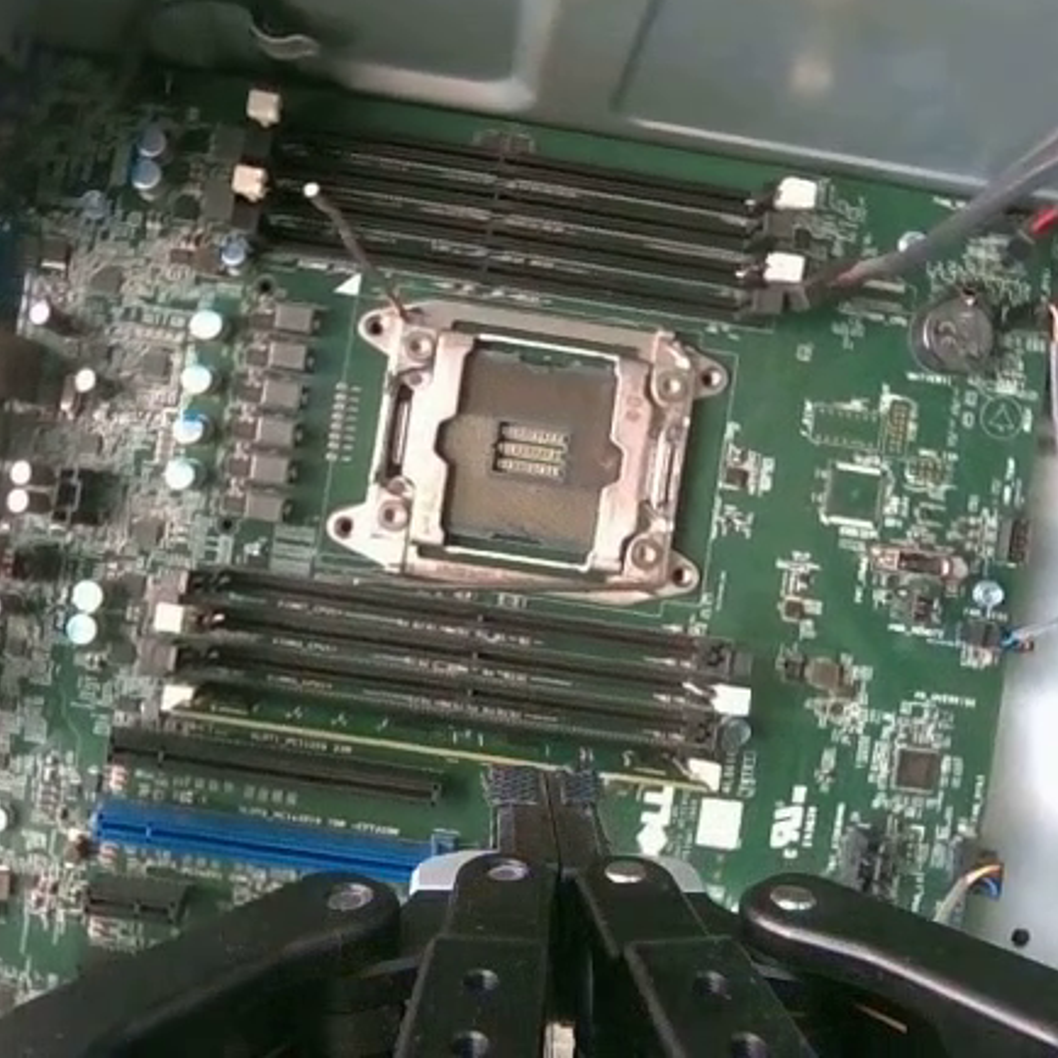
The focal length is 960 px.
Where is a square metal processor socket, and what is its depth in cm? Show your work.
Location: (532, 430)
Edges: (379, 431), (681, 474)
Span in pixels = sqrt((681 - 379)^2 + (474 - 431)^2) = 305 px
Actual span: about 8.3 cm
Depth = focal length * actual span / span in pixels = 960 * 8.3 / 305 = 26.1 cm
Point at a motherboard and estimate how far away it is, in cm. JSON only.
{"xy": [440, 459], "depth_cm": 26.0}
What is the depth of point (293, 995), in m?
0.087
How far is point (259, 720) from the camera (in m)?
0.264
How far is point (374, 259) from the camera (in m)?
0.265
